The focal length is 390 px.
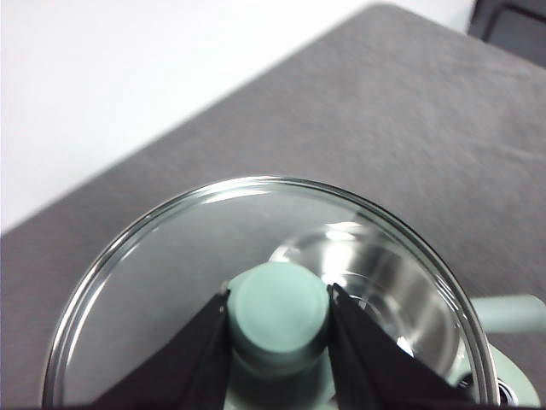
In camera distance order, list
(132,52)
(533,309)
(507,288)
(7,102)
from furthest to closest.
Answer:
(132,52) > (507,288) > (7,102) > (533,309)

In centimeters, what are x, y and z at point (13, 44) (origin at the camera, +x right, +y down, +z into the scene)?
(-27.3, -16.5, 39.7)

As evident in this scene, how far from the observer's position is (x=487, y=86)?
0.678 m

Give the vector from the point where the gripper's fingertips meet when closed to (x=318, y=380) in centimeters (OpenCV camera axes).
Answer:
(1.0, 2.0, -1.3)

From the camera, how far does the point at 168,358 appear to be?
8.1cm

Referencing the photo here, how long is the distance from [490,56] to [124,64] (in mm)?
643

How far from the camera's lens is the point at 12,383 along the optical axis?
40.5cm

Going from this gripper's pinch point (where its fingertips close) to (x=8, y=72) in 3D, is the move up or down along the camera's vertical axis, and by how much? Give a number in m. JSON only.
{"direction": "up", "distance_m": 0.170}

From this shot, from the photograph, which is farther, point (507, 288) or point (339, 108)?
point (339, 108)

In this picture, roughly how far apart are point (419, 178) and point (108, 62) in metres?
0.442

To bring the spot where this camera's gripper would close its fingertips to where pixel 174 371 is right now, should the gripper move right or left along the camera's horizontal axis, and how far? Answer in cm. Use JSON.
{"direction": "left", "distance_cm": 2.2}

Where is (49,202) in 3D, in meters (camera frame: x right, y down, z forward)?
(-0.319, -0.004, 0.541)

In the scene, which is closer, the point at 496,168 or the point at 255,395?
the point at 255,395

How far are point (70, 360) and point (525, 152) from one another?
2.127 feet

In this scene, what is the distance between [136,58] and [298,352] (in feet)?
1.649

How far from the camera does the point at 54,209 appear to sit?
53.7cm

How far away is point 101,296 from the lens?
152 millimetres

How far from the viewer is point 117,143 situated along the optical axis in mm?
560

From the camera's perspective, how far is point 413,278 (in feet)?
0.527

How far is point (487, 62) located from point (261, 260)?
28.61 inches

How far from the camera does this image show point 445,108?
647 mm

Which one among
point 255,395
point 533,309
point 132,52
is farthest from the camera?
point 132,52

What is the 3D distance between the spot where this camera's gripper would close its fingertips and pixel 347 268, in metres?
0.052

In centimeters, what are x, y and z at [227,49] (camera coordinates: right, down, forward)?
(-8.2, -24.4, 61.0)

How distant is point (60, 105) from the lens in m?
0.468

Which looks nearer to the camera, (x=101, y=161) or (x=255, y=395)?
(x=255, y=395)

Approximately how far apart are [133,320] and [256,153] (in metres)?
0.450
